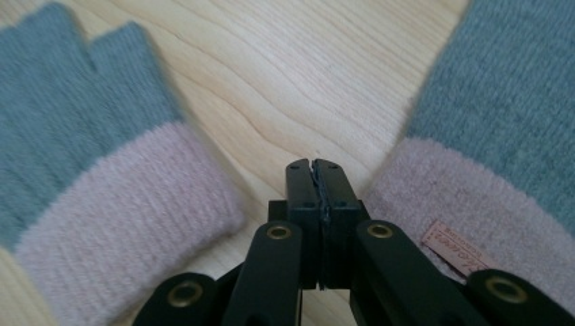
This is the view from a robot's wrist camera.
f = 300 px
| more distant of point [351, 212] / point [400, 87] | point [400, 87] |
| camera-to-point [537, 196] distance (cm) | 11.6 |
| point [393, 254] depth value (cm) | 6.1 |
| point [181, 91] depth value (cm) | 14.2 |
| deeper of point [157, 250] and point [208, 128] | point [208, 128] |
